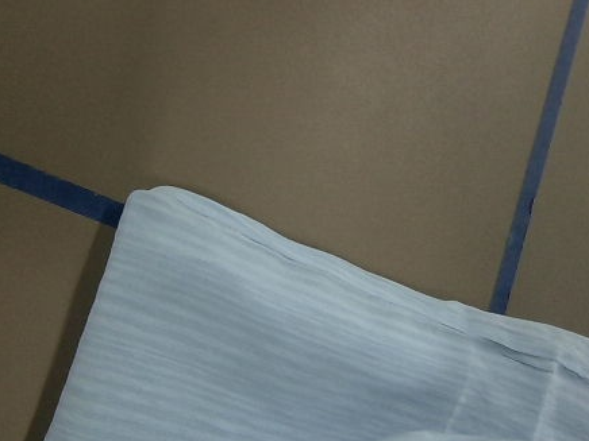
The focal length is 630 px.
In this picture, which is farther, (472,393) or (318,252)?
(472,393)

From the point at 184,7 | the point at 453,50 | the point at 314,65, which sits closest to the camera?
the point at 184,7

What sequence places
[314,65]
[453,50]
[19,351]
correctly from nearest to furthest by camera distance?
[19,351]
[314,65]
[453,50]

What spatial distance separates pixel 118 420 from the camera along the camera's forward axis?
231mm

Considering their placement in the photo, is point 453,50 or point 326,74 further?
point 453,50

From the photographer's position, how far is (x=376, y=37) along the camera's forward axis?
0.289m

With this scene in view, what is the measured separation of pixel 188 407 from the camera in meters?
0.243

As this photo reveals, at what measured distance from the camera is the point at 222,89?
26.1cm

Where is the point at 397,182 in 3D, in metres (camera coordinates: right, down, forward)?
(0.047, -0.017, 0.288)

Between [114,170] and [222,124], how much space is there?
4.8cm

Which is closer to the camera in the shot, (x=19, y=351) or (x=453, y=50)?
(x=19, y=351)

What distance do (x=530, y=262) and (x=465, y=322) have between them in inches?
1.96

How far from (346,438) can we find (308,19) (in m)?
0.184

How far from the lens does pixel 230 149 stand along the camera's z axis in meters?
0.261

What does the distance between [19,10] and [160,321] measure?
0.129 metres

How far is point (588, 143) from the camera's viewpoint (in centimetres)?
33.1

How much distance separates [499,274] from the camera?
1.000ft

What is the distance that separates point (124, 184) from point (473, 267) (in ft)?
0.541

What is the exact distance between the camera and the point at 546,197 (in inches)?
12.54

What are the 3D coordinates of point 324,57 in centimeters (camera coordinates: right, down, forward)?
(1.3, -7.2, 27.9)

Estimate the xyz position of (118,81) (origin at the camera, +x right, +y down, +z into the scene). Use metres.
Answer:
(-0.069, -0.055, 0.245)

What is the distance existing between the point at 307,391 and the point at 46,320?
109mm

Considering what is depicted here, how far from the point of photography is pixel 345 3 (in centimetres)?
28.5
